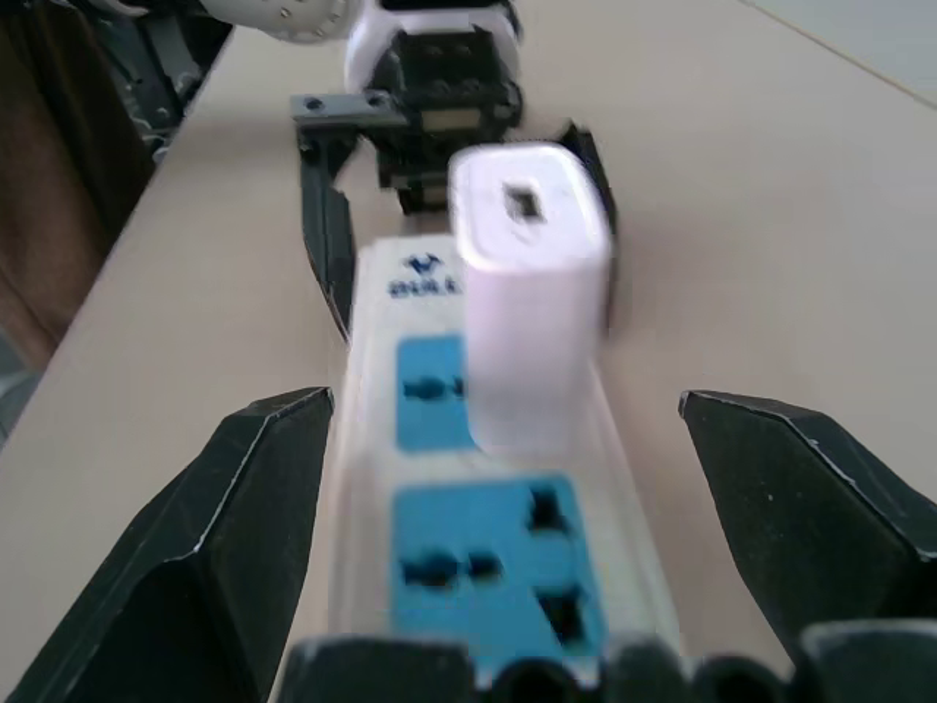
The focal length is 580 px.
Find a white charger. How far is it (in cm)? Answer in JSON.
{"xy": [524, 204], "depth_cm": 10.3}
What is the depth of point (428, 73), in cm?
18.1
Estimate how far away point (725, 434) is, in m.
0.089
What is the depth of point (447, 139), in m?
0.196
